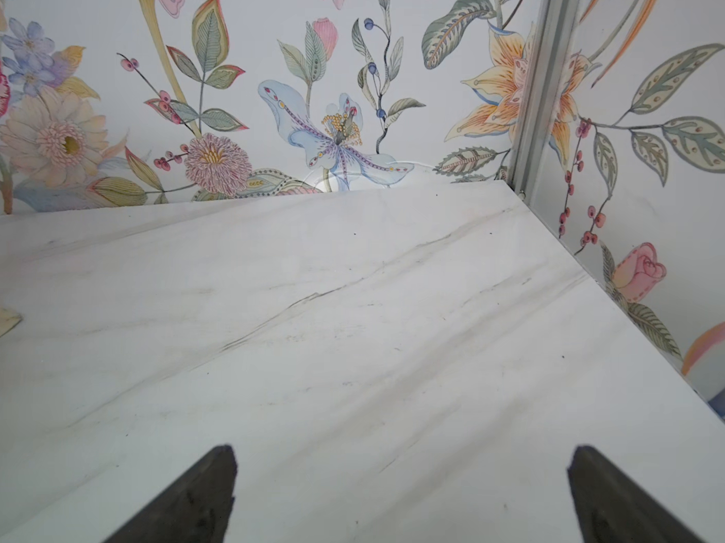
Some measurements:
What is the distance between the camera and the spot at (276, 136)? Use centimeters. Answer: Around 52 cm.
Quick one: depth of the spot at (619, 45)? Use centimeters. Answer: Estimated at 35 cm.
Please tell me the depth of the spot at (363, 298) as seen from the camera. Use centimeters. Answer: It's about 34 cm away.
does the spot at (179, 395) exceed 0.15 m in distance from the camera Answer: Yes
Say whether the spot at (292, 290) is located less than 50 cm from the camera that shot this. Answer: Yes
